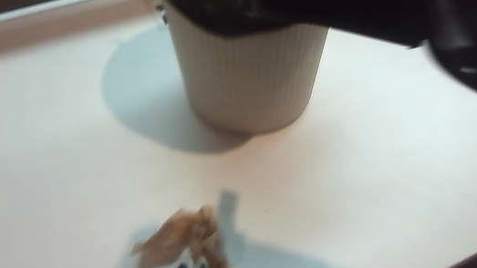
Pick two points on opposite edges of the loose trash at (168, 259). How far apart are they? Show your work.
Physical size ≈ 10.0 cm
Edge pixels: (136, 267), (223, 246)
Size in the image = √((223 - 136)² + (267 - 246)²) = 89 px
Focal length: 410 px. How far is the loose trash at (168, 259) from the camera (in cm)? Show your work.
Distance = focal length × physical size / size in the image = 410 × 10.0 / 89 = 46.1 cm
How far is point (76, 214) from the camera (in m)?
0.509
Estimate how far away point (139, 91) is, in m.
0.646
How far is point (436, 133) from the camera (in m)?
0.574
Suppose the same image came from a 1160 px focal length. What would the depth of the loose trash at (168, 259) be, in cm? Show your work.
Distance = focal length × physical size / size in the image = 1160 × 10.0 / 89 = 130.3 cm
